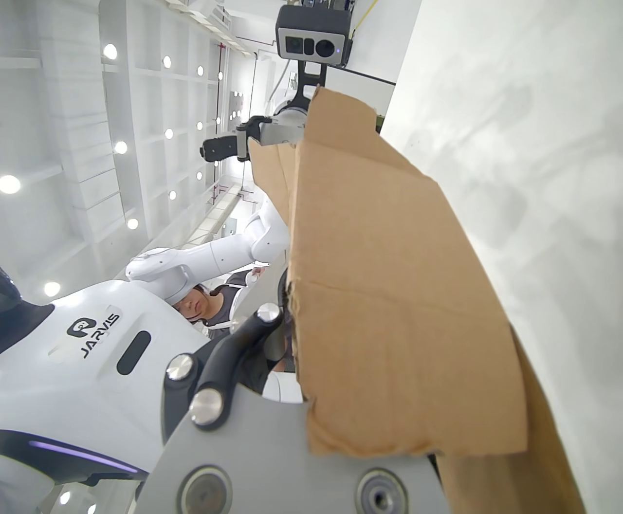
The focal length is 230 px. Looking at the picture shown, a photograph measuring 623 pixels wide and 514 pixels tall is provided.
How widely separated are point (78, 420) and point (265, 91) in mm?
7720

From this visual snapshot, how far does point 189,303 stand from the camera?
3.051 feet

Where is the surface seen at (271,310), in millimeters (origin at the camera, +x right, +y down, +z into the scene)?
(-11, 22, 82)

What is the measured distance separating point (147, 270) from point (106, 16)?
5.960 metres

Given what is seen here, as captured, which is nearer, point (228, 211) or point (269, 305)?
point (269, 305)

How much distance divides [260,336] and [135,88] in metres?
6.071

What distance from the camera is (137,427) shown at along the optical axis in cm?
29.0

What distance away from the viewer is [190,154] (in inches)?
243.99

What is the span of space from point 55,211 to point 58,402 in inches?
207.57

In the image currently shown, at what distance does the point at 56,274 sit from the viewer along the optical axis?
359.0 cm

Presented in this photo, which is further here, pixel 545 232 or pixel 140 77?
pixel 140 77

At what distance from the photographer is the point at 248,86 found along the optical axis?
648.8cm

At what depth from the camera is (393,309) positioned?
0.073 meters

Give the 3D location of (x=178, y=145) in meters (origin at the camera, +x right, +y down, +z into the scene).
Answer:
(-3.147, -2.558, 5.704)

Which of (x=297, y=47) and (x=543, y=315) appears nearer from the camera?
(x=543, y=315)

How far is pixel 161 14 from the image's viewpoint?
4177 millimetres

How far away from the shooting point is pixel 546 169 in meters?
0.180

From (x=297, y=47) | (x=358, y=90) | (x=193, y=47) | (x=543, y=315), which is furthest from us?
(x=193, y=47)

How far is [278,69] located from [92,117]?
4.575 meters

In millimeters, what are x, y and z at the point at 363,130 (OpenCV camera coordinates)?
(31, -61, 118)

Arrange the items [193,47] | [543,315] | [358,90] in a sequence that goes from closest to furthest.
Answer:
1. [543,315]
2. [358,90]
3. [193,47]

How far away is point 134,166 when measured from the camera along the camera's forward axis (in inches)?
179.28

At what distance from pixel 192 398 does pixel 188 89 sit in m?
7.431
